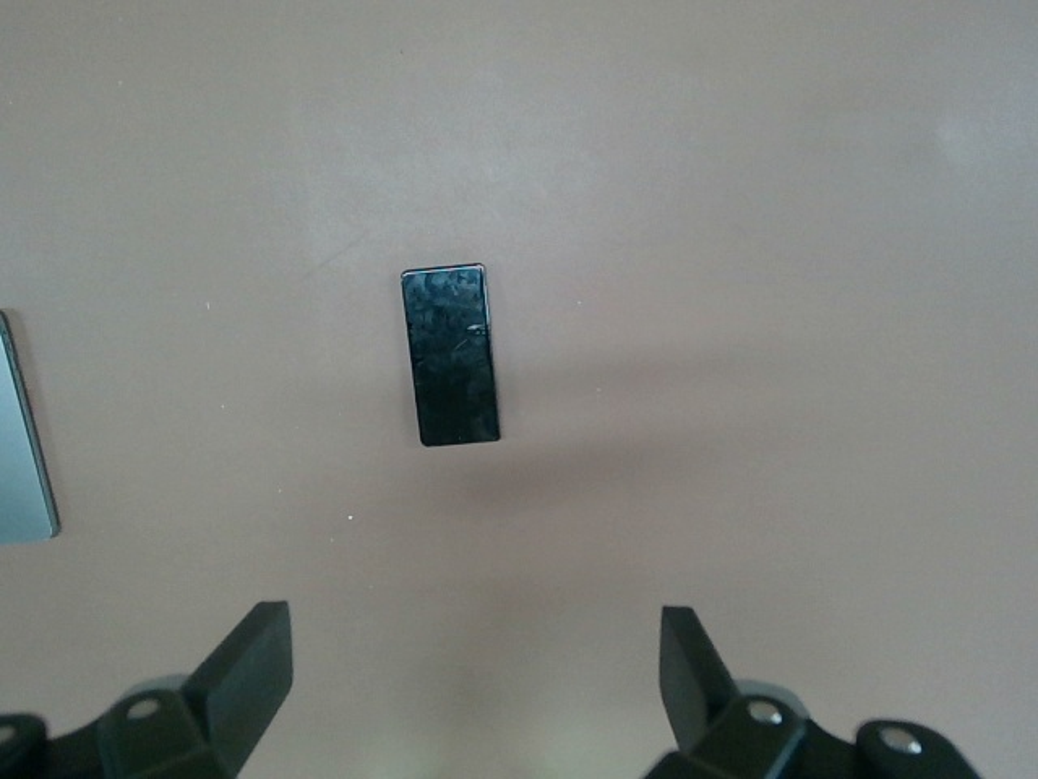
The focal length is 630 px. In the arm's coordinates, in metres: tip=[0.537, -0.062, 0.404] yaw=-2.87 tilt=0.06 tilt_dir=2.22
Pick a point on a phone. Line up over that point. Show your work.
Phone: at (445, 299)
Going straight down, the gripper lands at: (496, 382)
Error right in the image ≈ -0.044 m
Error up in the image ≈ 0.074 m
Image right, in the arm's axes = (cos(yaw), sin(yaw)) = (cos(-2.87), sin(-2.87)) = (-0.963, -0.268)
Image up, in the arm's axes = (-sin(yaw), cos(yaw)) = (0.268, -0.963)
Move = error right × image right + error up × image up = -0.044 × (-0.963, -0.268) + 0.074 × (0.268, -0.963) = (0.062, -0.059) m
New position = tip + move = (0.537, -0.062) + (0.062, -0.059) = (0.599, -0.121) m
Length of the move = √(0.062² + (-0.059)²) = 0.086 m
Already lined up (within 0.02 m)? 0.086 ≥ 0.02, so no
